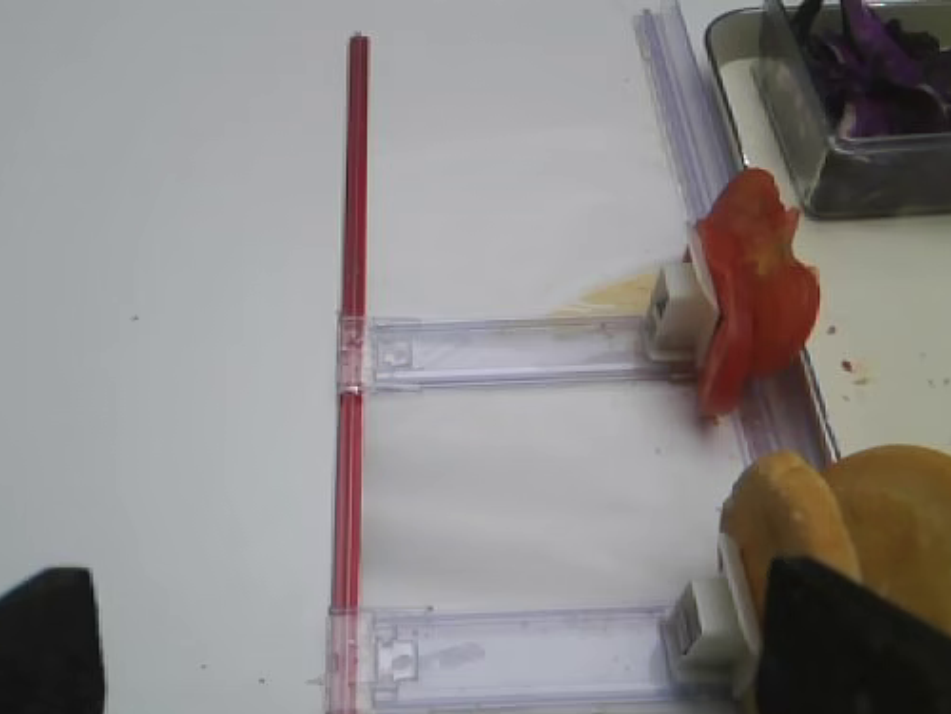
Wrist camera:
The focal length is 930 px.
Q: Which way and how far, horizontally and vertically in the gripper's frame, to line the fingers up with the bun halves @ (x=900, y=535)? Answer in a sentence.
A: The gripper should go 0.141 meters to the right and 0.066 meters down.
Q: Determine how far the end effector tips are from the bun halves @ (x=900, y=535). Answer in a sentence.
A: The bun halves @ (x=900, y=535) are 0.212 meters away.
